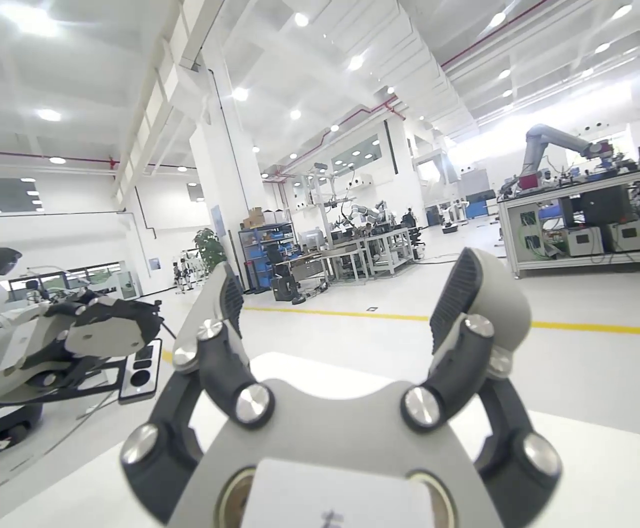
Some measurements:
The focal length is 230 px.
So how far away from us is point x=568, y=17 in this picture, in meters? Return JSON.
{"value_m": 4.243}
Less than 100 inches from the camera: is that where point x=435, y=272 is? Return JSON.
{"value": false}
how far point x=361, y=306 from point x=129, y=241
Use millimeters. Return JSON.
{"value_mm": 7152}
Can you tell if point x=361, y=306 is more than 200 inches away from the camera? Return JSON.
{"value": false}
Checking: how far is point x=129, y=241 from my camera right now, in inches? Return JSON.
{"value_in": 249.1}
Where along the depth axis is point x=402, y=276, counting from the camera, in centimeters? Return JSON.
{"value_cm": 392.8}
